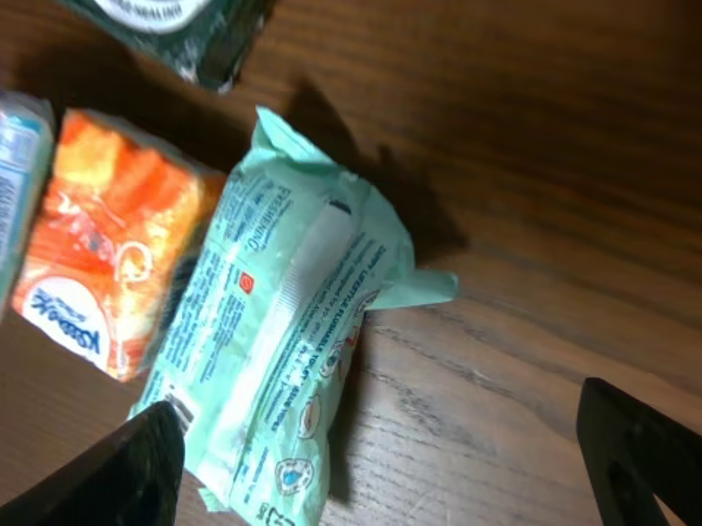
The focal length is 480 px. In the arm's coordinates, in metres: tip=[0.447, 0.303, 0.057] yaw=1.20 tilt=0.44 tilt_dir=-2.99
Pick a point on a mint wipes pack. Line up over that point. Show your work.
Mint wipes pack: at (306, 262)
Spot straight below the gripper: (410, 356)
Gap right in the image ≈ -0.023 m
Gap up in the image ≈ 0.033 m
Image right, in the arm's axes = (cos(yaw), sin(yaw)) = (cos(1.20), sin(1.20)) = (0.362, 0.932)
Image up, in the arm's axes = (-sin(yaw), cos(yaw)) = (-0.932, 0.362)
Move = gap right * image right + gap up * image up = -0.023 * (0.362, 0.932) + 0.033 * (-0.932, 0.362) = (-0.039, -0.009) m
Goal = tip + move = (0.447, 0.303) + (-0.039, -0.009) = (0.408, 0.294) m
Distance to move = sqrt((-0.039)^2 + (-0.009)^2) = 0.040 m
Lined up before the move (within 0.02 m)? 0.040 >= 0.02, so no
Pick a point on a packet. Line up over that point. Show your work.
Packet: at (129, 200)
Spot straight below the gripper: (410, 356)
Gap right in the image ≈ -0.079 m
Gap up in the image ≈ 0.050 m
Image right, in the arm's axes = (cos(yaw), sin(yaw)) = (cos(1.20), sin(1.20)) = (0.362, 0.932)
Image up, in the arm's axes = (-sin(yaw), cos(yaw)) = (-0.932, 0.362)
Move = gap right * image right + gap up * image up = -0.079 * (0.362, 0.932) + 0.050 * (-0.932, 0.362) = (-0.075, -0.056) m
Goal = tip + move = (0.447, 0.303) + (-0.075, -0.056) = (0.372, 0.247) m
Distance to move = sqrt((-0.075)^2 + (-0.056)^2) = 0.094 m
Lined up before the move (within 0.02 m)? 0.094 >= 0.02, so no
